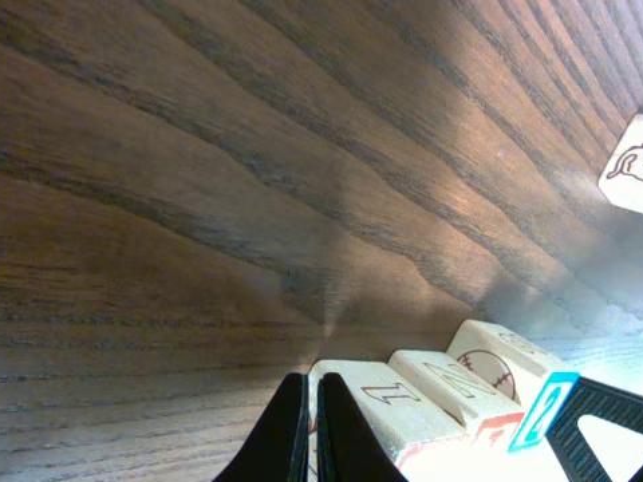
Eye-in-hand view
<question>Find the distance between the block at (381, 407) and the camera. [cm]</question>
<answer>9.8 cm</answer>
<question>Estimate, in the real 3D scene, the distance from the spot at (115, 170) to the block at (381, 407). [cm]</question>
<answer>7.3 cm</answer>
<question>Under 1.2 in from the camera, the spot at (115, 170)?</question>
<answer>nope</answer>
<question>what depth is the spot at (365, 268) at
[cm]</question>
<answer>10.6 cm</answer>
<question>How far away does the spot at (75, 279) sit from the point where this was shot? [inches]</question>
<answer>2.6 in</answer>
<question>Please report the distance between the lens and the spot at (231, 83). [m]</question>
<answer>0.068 m</answer>
